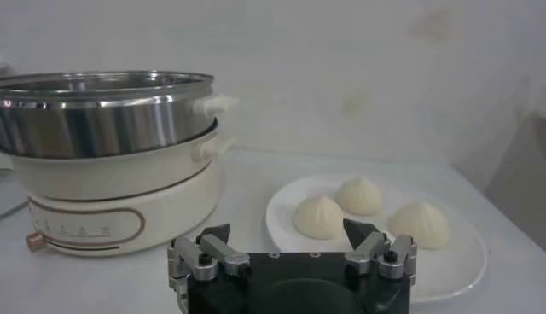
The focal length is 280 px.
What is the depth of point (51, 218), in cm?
35.1
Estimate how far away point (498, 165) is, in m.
0.683
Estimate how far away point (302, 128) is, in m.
0.730
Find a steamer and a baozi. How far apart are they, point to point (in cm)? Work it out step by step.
Steamer: pixel (111, 162), depth ≈ 32.5 cm
Baozi: pixel (319, 217), depth ≈ 42.6 cm
Offset across the image ≈ 27.0 cm
Depth offset = 42.6 - 32.5 = 10.1 cm
Total distance = √(offset across the image² + depth offset²) = √(27.0² + 10.1²) = 28.8 cm
